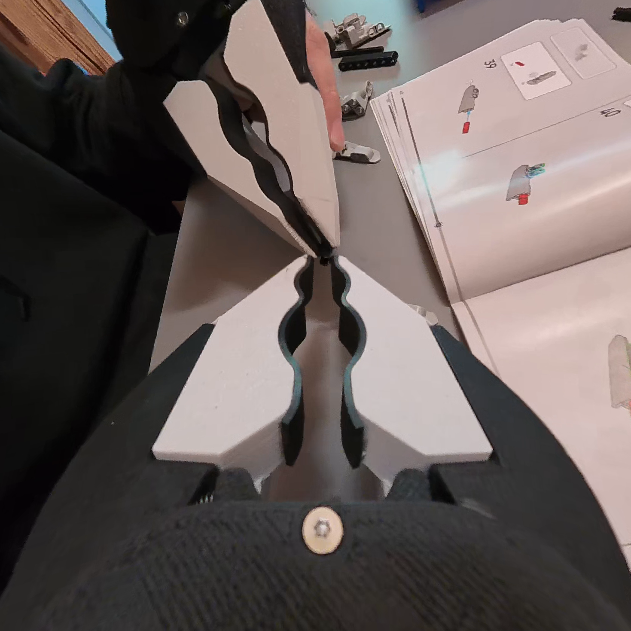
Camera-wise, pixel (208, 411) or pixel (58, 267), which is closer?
Pixel (208, 411).
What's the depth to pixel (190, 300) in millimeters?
249 millimeters.
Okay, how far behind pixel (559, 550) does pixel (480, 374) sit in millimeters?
27 millimeters.
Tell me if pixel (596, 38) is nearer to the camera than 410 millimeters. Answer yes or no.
Yes.
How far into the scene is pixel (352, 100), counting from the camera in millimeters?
250 millimeters.
